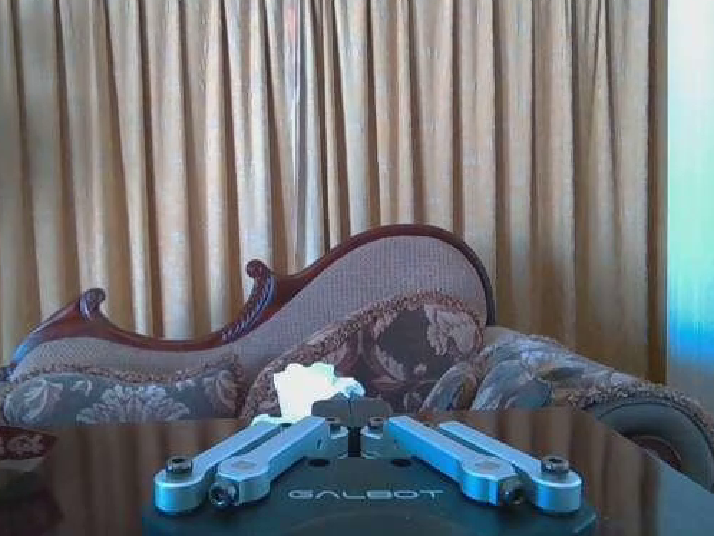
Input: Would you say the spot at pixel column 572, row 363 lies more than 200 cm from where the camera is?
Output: No.
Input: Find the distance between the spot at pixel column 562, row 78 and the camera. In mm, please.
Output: 2549 mm.
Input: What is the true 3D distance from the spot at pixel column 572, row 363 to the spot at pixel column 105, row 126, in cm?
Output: 204.1 cm.
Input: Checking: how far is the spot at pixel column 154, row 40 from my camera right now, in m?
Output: 2.338 m.
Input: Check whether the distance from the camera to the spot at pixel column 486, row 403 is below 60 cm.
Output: No.
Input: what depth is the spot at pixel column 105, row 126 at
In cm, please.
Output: 233.6 cm.
